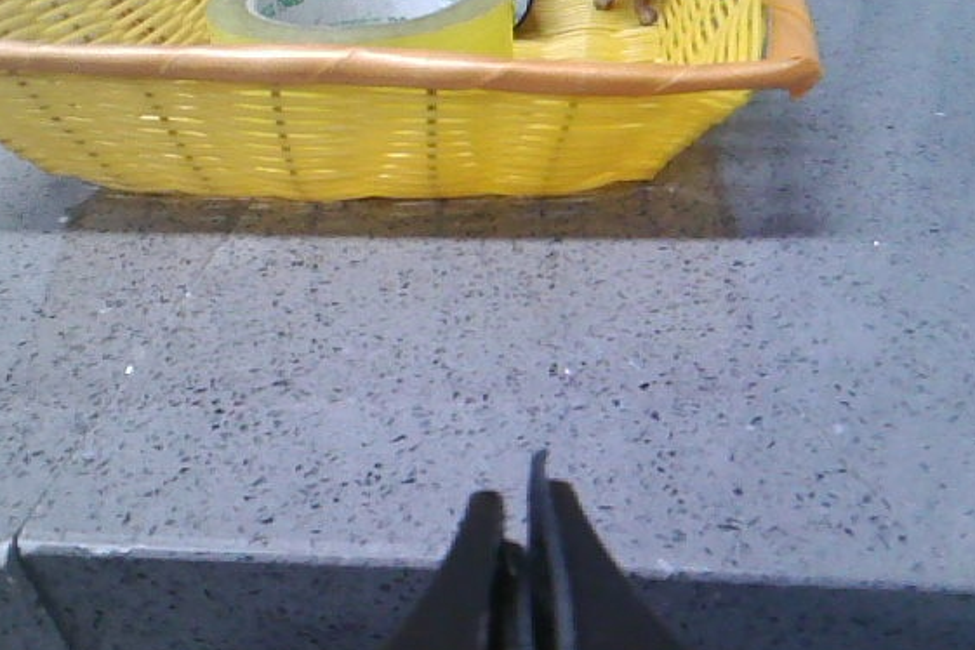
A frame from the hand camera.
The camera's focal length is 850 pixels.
gripper to the yellow basket @ [89, 68] move?? left right up down fwd back
Give it in cm. Reply in plain English. 12.8 cm to the left, 5.1 cm up and 16.6 cm forward in the hand's frame.
